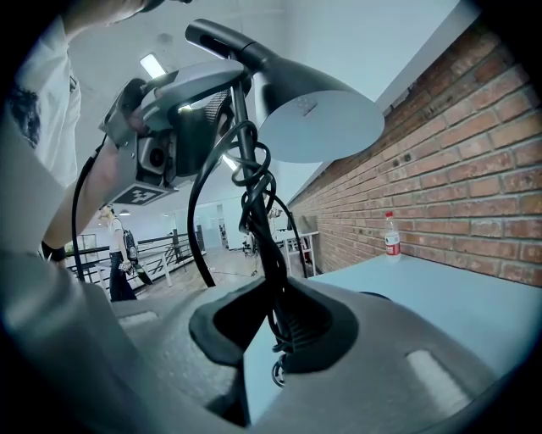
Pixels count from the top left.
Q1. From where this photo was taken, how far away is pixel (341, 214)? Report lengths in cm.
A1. roughly 107.8 cm

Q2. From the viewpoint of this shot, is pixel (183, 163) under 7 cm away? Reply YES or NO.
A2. NO

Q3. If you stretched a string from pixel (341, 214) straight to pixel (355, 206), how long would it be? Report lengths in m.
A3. roughly 0.226 m

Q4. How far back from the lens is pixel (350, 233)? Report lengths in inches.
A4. roughly 38.2 in

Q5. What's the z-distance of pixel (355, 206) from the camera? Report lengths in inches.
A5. roughly 33.8 in

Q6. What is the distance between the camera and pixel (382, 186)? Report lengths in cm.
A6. roughly 56.8 cm

